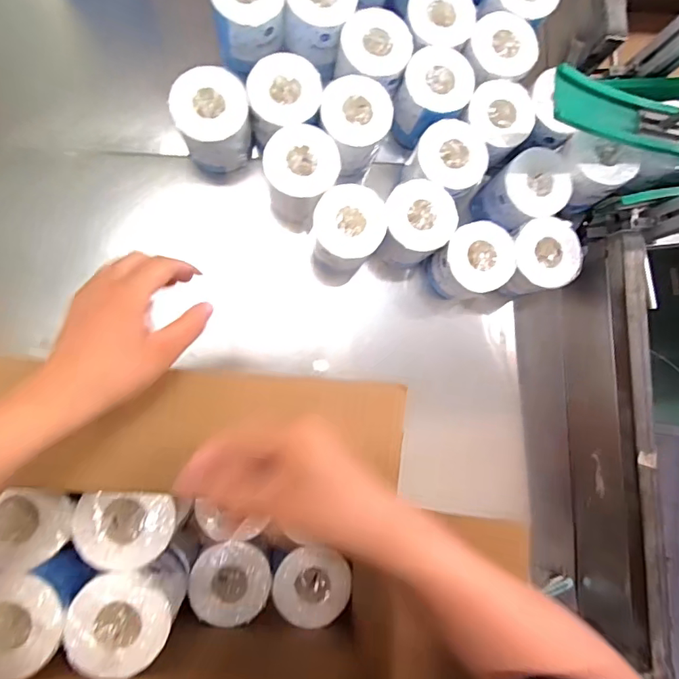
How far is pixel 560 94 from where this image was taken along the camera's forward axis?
1.838ft

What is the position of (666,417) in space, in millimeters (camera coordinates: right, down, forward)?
(1318, 316, 1894)

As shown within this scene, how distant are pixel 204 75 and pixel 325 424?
21.23 inches

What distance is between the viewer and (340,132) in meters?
0.644

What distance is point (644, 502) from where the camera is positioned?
62.2 centimetres

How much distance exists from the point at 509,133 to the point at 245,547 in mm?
668

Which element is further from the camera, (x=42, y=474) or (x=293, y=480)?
(x=42, y=474)

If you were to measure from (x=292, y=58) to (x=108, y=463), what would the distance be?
0.557m

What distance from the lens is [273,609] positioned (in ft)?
1.927

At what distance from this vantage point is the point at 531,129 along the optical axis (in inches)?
26.96

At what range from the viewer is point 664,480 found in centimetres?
104.8

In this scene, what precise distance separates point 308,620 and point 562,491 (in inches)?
19.08

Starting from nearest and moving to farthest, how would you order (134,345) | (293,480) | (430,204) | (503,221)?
(293,480)
(134,345)
(430,204)
(503,221)

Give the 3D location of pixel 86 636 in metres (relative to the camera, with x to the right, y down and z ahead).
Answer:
(-0.245, 0.288, 0.456)

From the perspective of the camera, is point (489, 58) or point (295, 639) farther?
point (489, 58)

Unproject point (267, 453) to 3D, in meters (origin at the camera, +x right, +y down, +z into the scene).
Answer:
(-0.044, 0.069, 0.287)

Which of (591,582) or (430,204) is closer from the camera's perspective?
(430,204)

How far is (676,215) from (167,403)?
718mm

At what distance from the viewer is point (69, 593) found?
470 mm

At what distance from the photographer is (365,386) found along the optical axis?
0.388 m

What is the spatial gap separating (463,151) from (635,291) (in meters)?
0.302

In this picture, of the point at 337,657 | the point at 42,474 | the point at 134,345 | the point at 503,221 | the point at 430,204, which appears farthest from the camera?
the point at 503,221

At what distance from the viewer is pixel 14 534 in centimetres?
45.6
